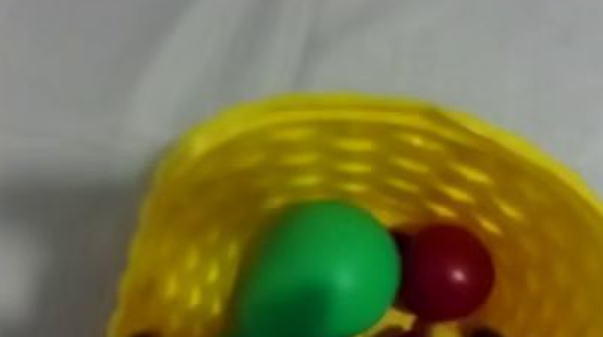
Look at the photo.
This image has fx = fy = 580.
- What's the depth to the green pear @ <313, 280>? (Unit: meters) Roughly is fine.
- approx. 0.26 m
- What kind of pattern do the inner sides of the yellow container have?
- A woven, basket-like pattern
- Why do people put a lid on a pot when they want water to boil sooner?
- The lid traps heat and steam, so the water warms up faster.
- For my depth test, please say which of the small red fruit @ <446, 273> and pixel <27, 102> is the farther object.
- pixel <27, 102>
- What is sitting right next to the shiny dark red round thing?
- A larger, smooth green rounded object is right next to it.
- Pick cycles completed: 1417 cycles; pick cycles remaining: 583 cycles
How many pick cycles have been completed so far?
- 1417 cycles
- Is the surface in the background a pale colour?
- Yes, pale grey or white
